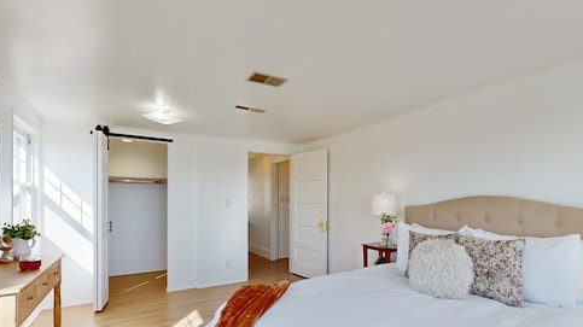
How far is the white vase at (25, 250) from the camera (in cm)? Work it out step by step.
Edge pixels: (11, 242), (36, 242)
Real span ≈ 17.9 cm
Span in the image = 36 - 11 = 25 px
Focal length ≈ 320 px
Depth = focal length * real span / span in the image = 320 * 17.9 / 25 = 229.1 cm
